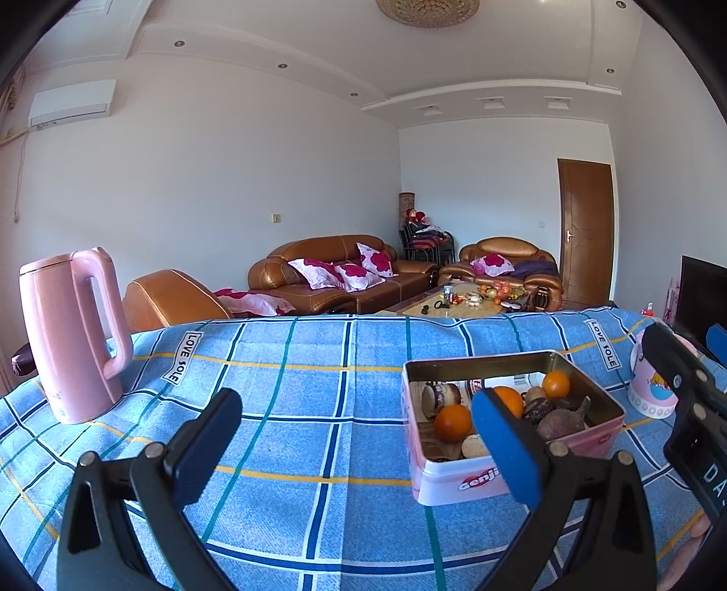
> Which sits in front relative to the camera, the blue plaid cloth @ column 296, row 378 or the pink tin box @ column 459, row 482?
the pink tin box
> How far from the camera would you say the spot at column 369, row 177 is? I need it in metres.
3.727 m
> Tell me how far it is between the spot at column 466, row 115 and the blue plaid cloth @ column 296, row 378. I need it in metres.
4.689 m
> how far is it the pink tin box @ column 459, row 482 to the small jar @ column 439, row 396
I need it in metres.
0.105 m
